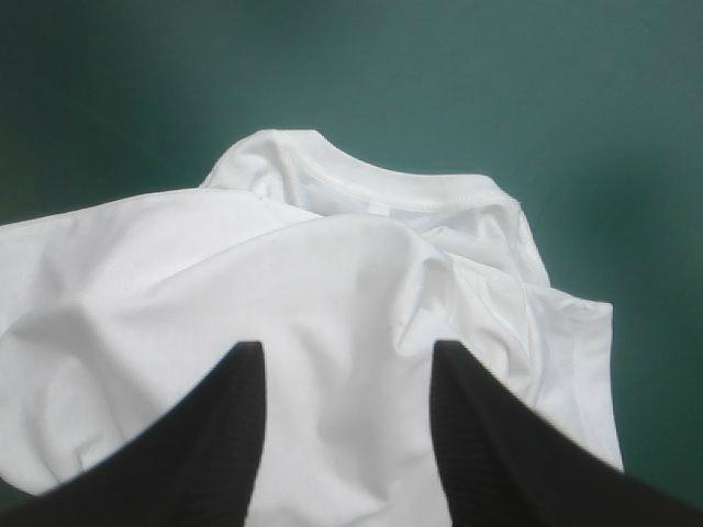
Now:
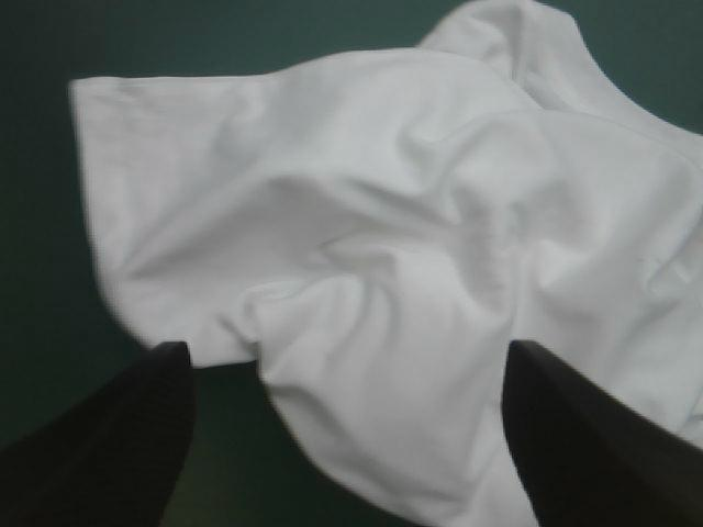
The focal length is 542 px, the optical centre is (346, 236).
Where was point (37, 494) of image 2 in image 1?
on the gripper
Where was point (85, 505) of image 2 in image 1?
on the gripper
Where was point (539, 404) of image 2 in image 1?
on the gripper
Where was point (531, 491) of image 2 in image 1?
on the gripper
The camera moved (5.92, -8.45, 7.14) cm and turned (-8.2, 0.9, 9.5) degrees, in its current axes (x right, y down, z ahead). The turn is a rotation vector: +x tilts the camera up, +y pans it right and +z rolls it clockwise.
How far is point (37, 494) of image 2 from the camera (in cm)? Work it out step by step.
Match in image 1: it moves with the camera, so can't triangulate
Estimated depth ≈ 6.4 cm
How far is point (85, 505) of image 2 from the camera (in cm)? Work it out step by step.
Match in image 1: it moves with the camera, so can't triangulate
Estimated depth ≈ 7.4 cm
